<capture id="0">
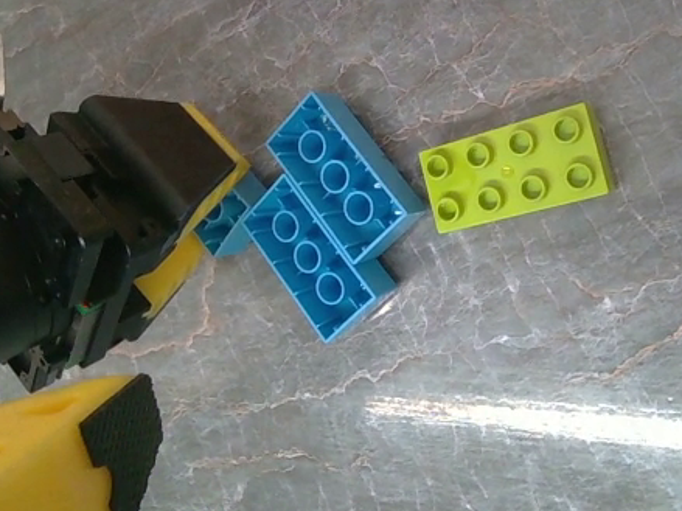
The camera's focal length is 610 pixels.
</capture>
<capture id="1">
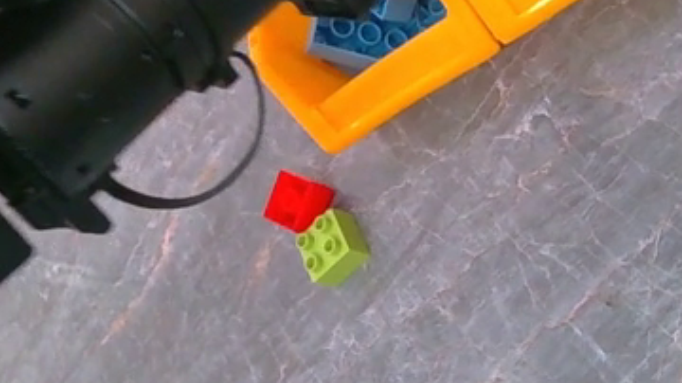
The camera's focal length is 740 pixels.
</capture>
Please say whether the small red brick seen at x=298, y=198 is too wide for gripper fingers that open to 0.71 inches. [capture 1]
yes
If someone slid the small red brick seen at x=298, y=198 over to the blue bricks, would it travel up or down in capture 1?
up
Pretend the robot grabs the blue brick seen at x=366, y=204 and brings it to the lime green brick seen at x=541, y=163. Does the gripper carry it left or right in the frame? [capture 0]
right
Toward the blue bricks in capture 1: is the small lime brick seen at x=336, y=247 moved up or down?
up
